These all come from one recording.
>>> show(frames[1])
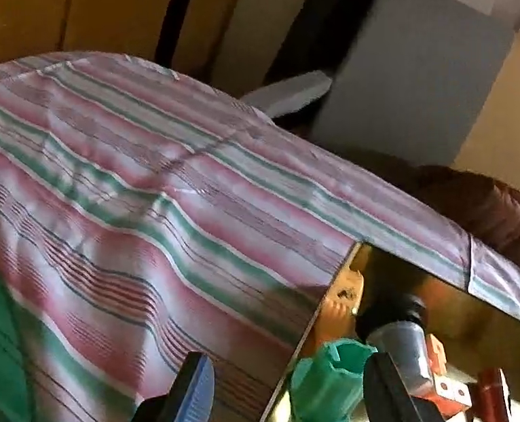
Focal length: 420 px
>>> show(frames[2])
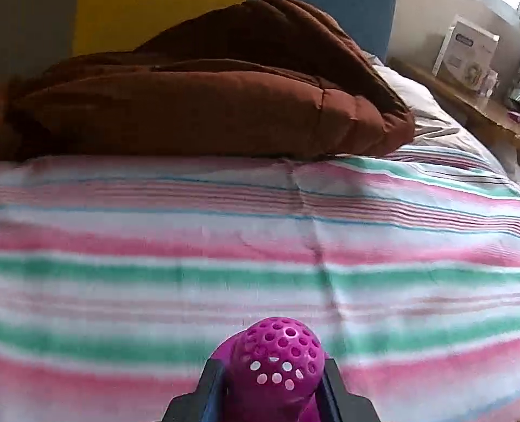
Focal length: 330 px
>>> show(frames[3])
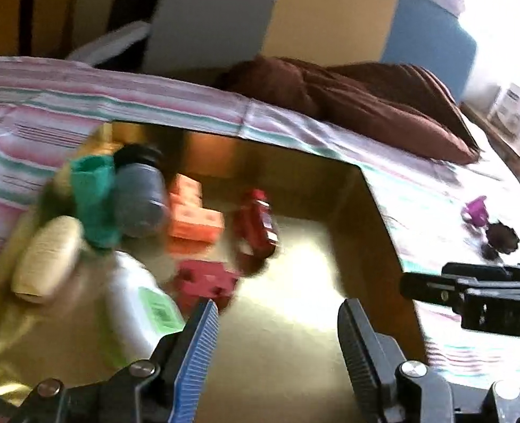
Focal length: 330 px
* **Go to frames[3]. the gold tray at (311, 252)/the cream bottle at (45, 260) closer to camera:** the cream bottle
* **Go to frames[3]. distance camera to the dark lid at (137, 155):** 256 millimeters
